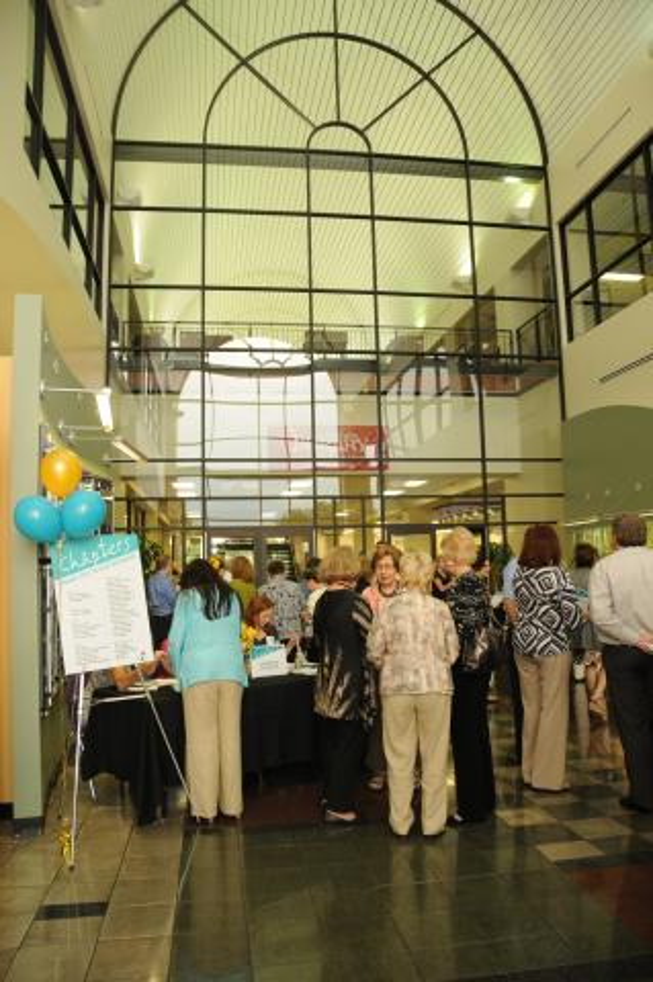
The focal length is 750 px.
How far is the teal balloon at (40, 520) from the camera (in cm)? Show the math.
Edge pixels: (38, 495), (38, 545)
Physical size ≈ 27.9 cm
Apparent size = 545 − 495 = 50 px
Distance from the camera = focal length × physical size / apparent size = 750 × 27.9 / 50 = 418.5 cm
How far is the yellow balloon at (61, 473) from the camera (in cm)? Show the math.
Edge pixels: (60, 446), (60, 500)
Physical size ≈ 31.2 cm
Apparent size = 500 − 446 = 54 px
Distance from the camera = focal length × physical size / apparent size = 750 × 31.2 / 54 = 433.3 cm
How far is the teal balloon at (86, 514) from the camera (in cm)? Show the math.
Edge pixels: (83, 489), (83, 539)
Physical size ≈ 28.1 cm
Apparent size = 539 − 489 = 50 px
Distance from the camera = focal length × physical size / apparent size = 750 × 28.1 / 50 = 421.5 cm
